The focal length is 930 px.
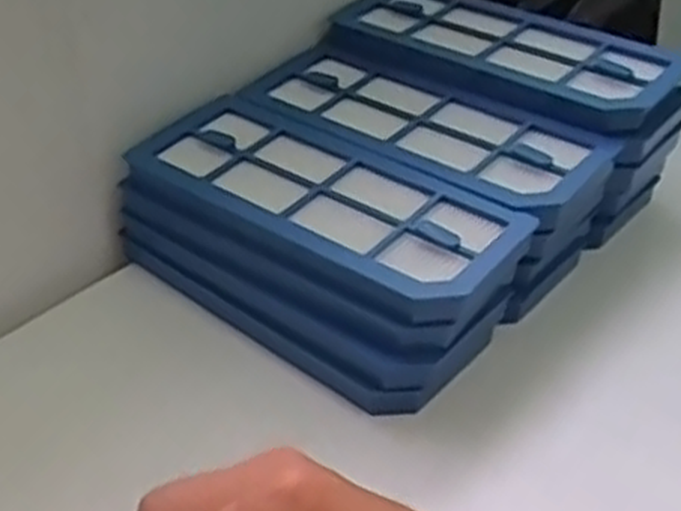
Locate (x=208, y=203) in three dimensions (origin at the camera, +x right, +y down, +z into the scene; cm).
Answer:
(-6.9, -2.7, 48.1)

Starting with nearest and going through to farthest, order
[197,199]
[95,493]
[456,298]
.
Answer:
[456,298]
[197,199]
[95,493]

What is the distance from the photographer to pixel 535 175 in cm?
50.2

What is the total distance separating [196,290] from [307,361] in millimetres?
81

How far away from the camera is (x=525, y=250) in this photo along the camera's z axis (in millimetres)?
481

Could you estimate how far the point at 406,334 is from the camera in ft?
1.420

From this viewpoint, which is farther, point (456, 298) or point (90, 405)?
point (90, 405)

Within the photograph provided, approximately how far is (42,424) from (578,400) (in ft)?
1.316

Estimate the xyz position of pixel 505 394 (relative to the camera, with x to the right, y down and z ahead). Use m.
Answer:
(0.128, 0.108, 0.733)

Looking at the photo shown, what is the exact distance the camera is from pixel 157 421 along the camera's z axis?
2.145 ft

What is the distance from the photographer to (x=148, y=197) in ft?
1.657

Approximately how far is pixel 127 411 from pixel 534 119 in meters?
0.340

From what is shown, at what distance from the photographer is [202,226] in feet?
1.596

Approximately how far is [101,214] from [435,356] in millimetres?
205

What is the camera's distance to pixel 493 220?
46.9 cm

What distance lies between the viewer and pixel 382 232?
0.469 metres

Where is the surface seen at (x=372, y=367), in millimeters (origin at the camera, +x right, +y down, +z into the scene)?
(15, 54, 449)

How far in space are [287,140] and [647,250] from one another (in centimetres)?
28.1

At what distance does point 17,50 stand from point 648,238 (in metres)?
0.431

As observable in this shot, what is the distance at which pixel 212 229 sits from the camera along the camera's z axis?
48.4 cm

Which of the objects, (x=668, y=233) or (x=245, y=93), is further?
(x=668, y=233)

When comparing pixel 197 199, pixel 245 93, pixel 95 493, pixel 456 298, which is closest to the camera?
pixel 456 298

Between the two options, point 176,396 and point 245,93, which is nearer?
point 245,93
